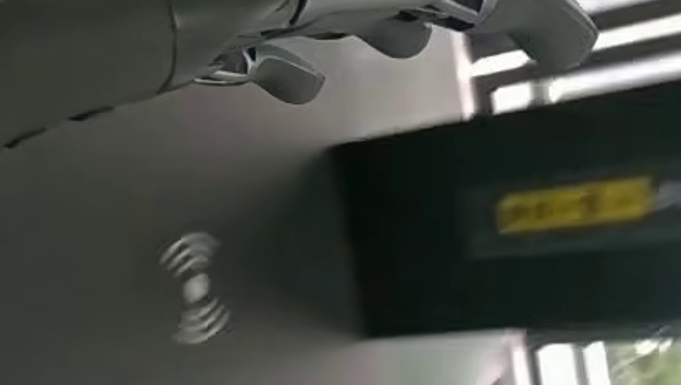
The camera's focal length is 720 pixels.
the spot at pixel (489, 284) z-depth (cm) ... 45.1
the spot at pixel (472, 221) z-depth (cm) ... 45.5
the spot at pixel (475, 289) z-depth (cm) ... 45.5
